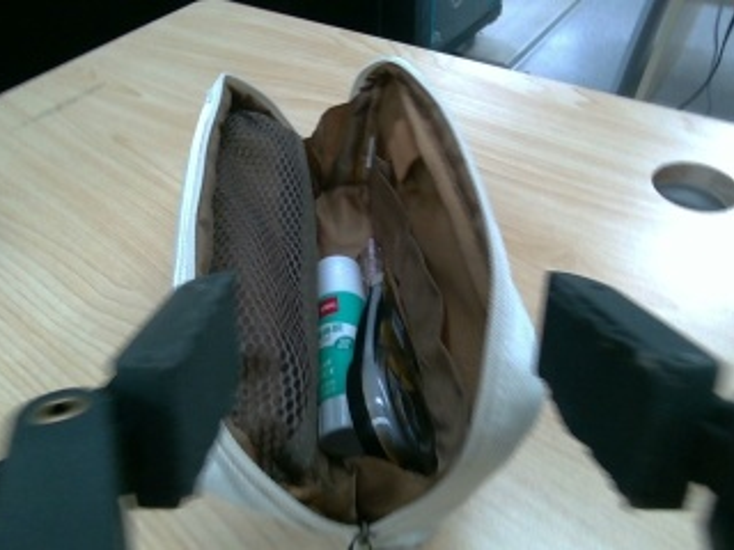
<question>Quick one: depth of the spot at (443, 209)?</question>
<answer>about 18.4 centimetres</answer>
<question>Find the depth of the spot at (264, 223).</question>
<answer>about 21.0 centimetres</answer>
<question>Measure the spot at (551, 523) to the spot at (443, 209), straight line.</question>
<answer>about 12.8 centimetres</answer>
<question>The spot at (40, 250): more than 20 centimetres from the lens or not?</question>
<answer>yes</answer>
